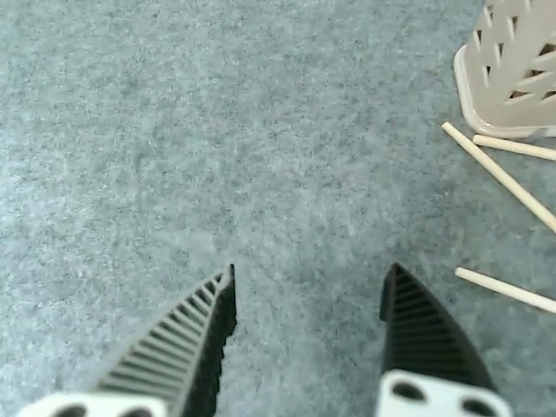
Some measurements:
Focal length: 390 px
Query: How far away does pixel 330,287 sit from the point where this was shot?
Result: around 8.0 in
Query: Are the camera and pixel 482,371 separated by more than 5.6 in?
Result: no
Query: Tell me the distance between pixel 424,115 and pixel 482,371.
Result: around 7.0 in
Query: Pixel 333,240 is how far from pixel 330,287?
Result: around 1.0 in
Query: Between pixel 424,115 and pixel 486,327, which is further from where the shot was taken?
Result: pixel 424,115
